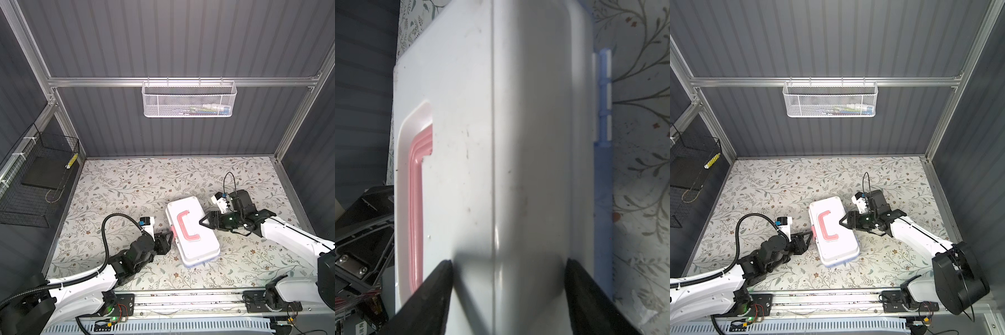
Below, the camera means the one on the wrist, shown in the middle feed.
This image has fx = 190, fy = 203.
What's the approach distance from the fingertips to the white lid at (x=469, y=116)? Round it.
The white lid at (x=469, y=116): 2 centimeters.
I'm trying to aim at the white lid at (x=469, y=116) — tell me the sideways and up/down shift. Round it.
2 centimeters to the left and 7 centimeters up.
